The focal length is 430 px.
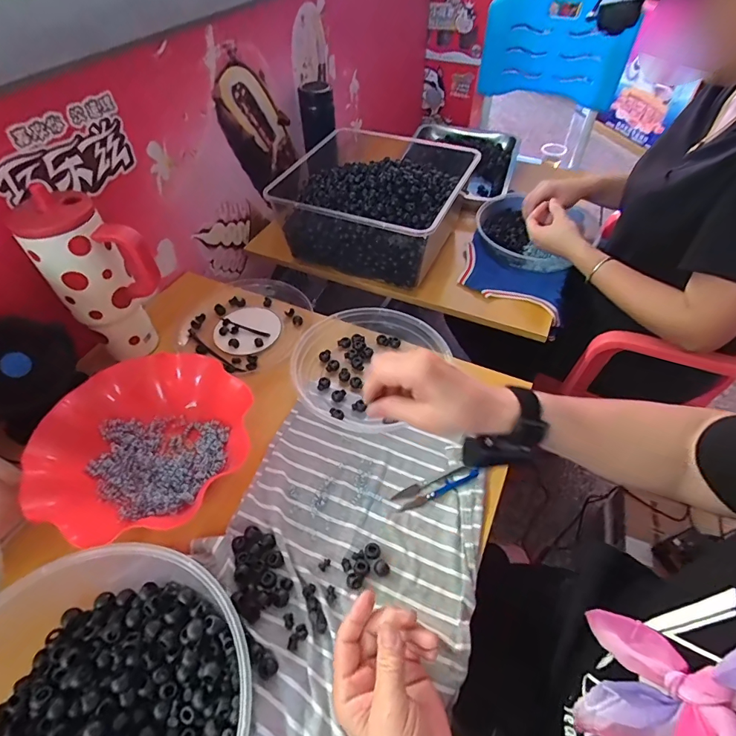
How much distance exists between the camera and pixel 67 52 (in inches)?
28.67

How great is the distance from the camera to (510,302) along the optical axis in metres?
0.740

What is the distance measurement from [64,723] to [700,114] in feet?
3.293

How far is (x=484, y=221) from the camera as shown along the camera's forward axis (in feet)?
2.859

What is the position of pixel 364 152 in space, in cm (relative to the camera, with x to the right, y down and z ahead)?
(-0.7, -47.8, 94.0)

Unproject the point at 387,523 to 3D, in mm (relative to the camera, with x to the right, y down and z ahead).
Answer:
(21, 164, 449)

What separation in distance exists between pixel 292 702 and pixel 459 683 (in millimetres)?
141

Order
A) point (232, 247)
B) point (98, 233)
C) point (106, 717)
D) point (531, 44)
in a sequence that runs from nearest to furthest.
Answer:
point (106, 717)
point (98, 233)
point (232, 247)
point (531, 44)

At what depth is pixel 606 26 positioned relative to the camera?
0.551 metres

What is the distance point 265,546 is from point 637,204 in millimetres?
707

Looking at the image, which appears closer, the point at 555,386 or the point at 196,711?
the point at 196,711

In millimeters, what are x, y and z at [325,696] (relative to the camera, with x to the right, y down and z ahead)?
(-36, 274, 354)

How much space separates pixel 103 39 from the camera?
76.0cm

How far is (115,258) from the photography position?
51.0 centimetres

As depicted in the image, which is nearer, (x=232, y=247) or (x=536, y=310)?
(x=536, y=310)

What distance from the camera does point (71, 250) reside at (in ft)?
1.535

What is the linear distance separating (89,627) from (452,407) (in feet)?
1.153

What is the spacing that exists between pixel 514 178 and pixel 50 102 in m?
1.047

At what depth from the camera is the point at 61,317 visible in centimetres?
54.7

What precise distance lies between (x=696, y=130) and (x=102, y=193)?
870 mm

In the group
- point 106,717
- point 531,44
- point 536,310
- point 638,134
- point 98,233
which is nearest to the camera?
point 106,717

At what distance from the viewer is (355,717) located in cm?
30.9
